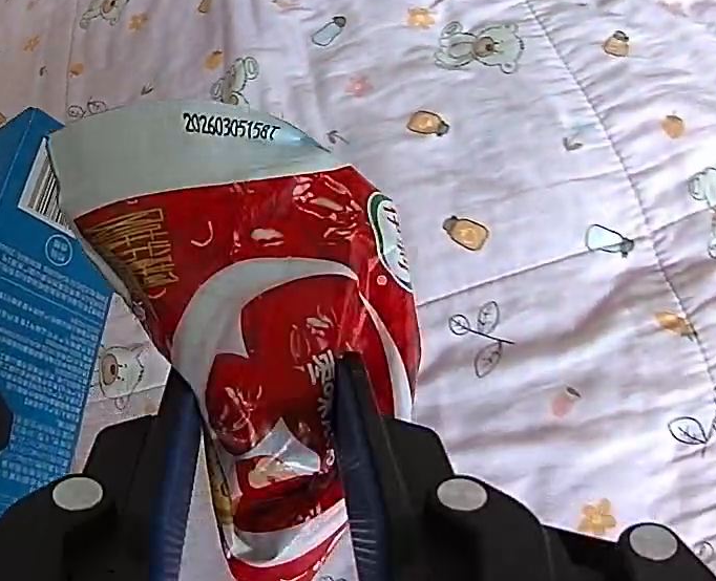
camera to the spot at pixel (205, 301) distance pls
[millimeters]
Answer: 111 millimeters
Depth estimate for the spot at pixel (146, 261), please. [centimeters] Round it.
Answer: 11 centimeters
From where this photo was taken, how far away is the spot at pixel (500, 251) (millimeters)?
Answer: 325 millimeters
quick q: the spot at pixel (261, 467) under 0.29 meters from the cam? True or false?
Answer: true
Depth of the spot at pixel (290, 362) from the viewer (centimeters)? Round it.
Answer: 12 centimeters
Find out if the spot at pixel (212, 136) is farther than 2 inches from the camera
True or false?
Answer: true
